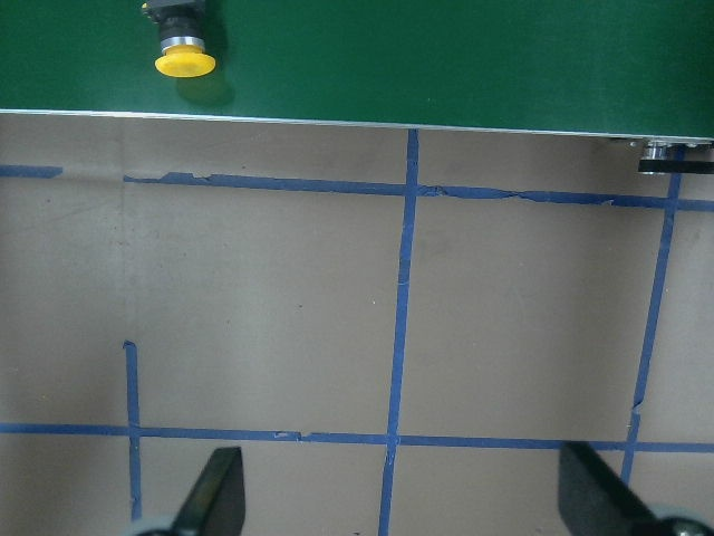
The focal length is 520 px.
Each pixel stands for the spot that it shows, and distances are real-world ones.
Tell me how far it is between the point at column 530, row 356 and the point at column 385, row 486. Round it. Best guess: 19 centimeters.
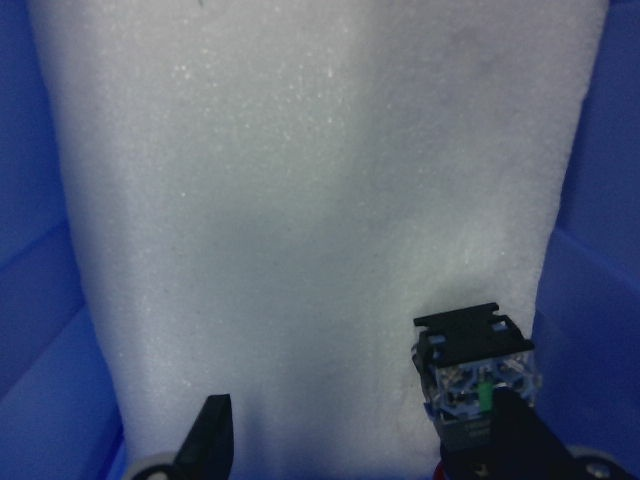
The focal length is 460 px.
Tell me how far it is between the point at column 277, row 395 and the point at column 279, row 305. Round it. Best guess: 4 centimeters.
